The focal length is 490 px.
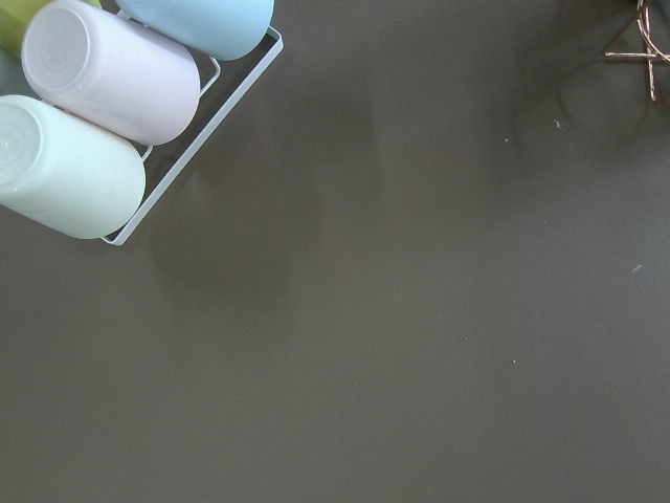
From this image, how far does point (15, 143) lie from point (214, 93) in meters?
0.195

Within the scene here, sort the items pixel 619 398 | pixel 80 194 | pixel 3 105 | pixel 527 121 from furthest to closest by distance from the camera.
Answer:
pixel 527 121
pixel 619 398
pixel 80 194
pixel 3 105

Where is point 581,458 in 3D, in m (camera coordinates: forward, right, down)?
(0.377, 0.191, 0.158)

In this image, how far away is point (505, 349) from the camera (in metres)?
0.389

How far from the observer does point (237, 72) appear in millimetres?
422

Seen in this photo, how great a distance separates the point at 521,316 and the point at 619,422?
0.359 ft

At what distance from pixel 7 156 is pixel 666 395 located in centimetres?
48.0

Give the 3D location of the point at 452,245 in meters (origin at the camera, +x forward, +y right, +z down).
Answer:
(0.401, 0.097, -0.007)

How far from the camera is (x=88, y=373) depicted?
393mm

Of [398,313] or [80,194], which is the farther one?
[398,313]

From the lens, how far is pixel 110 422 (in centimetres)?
38.8

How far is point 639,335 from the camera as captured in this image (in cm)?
38.8

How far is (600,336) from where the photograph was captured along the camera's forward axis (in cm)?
38.9

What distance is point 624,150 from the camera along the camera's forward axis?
1.339 ft

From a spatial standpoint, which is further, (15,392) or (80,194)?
(15,392)

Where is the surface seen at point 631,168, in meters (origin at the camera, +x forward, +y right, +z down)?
(0.406, 0.248, -0.072)

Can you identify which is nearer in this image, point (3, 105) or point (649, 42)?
point (3, 105)

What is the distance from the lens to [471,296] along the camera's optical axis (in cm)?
39.5

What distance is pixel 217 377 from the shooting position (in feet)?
1.282

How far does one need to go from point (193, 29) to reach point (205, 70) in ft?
0.414

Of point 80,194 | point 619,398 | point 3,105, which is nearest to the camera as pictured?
point 3,105

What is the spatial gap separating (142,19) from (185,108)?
57mm

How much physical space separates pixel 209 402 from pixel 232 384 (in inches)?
0.92
